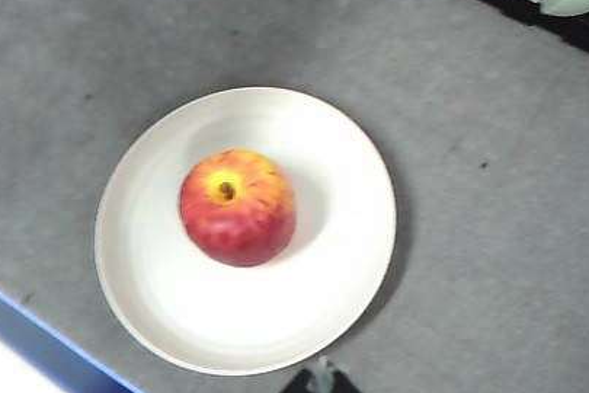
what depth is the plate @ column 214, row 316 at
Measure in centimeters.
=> 43.5 cm
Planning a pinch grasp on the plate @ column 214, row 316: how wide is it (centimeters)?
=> 20.1 cm
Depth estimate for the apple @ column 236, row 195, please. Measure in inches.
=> 15.4 in
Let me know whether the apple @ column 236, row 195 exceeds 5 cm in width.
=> Yes
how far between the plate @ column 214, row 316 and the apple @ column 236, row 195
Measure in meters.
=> 0.091 m
